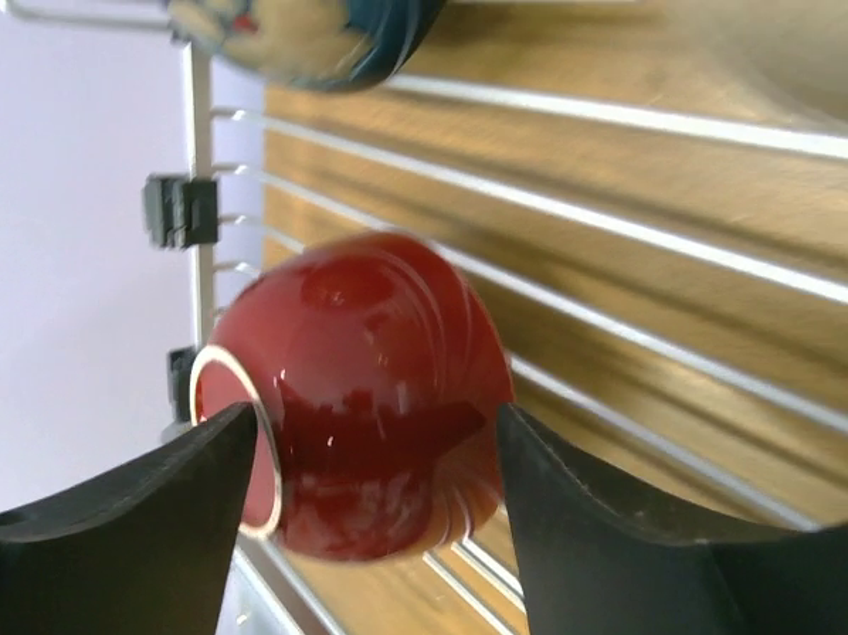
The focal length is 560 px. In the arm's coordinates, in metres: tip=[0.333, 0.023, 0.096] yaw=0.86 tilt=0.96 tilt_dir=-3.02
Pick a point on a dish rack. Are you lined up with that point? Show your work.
Dish rack: at (767, 509)
Spot straight below the gripper: (374, 416)
Error right in the picture ≈ 0.076 m
Error up in the picture ≈ -0.031 m
Picture right, in the arm's axes = (cos(yaw), sin(yaw)) = (cos(0.86), sin(0.86)) = (0.652, 0.758)
Picture up, in the arm's axes = (-sin(yaw), cos(yaw)) = (-0.758, 0.652)
Move = error right × picture right + error up × picture up = 0.076 × (0.652, 0.758) + (-0.031) × (-0.758, 0.652) = (0.073, 0.037) m
New position = tip + move = (0.333, 0.023) + (0.073, 0.037) = (0.406, 0.060) m
Length of the move = √(0.073² + 0.037²) = 0.082 m
Lined up (within 0.02 m)? 0.082 ≥ 0.02, so no
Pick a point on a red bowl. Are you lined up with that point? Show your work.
Red bowl: at (363, 353)
Spot straight below the gripper: (374, 416)
Error right in the picture ≈ 0.004 m
Error up in the picture ≈ 0.020 m
Picture right, in the arm's axes = (cos(yaw), sin(yaw)) = (cos(0.86), sin(0.86)) = (0.652, 0.758)
Picture up, in the arm's axes = (-sin(yaw), cos(yaw)) = (-0.758, 0.652)
Move = error right × picture right + error up × picture up = 0.004 × (0.652, 0.758) + 0.020 × (-0.758, 0.652) = (-0.013, 0.016) m
New position = tip + move = (0.333, 0.023) + (-0.013, 0.016) = (0.320, 0.039) m
Length of the move = √((-0.013)² + 0.016²) = 0.021 m
Lined up (within 0.02 m)? 0.021 ≥ 0.02, so no
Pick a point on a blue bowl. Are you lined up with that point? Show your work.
Blue bowl: at (329, 46)
Spot straight below the gripper: (374, 416)
Error right in the picture ≈ -0.032 m
Error up in the picture ≈ 0.097 m
Picture right, in the arm's axes = (cos(yaw), sin(yaw)) = (cos(0.86), sin(0.86)) = (0.652, 0.758)
Picture up, in the arm's axes = (-sin(yaw), cos(yaw)) = (-0.758, 0.652)
Move = error right × picture right + error up × picture up = -0.032 × (0.652, 0.758) + 0.097 × (-0.758, 0.652) = (-0.094, 0.039) m
New position = tip + move = (0.333, 0.023) + (-0.094, 0.039) = (0.239, 0.062) m
Length of the move = √((-0.094)² + 0.039²) = 0.102 m
Lined up (within 0.02 m)? 0.102 ≥ 0.02, so no
